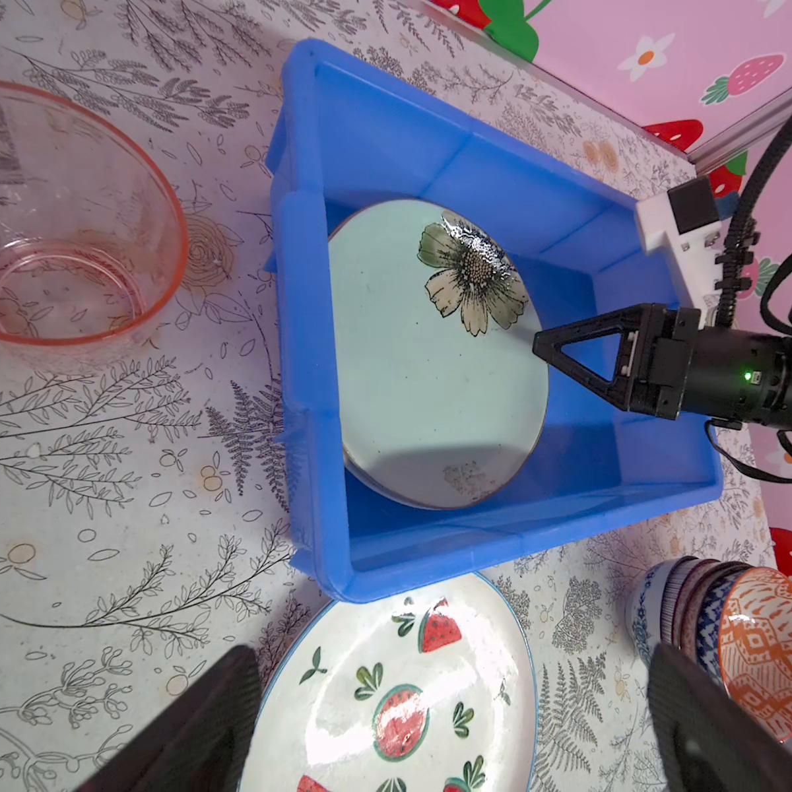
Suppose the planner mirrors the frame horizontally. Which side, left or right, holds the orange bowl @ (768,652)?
Left
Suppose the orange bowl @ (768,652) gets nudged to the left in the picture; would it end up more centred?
Yes
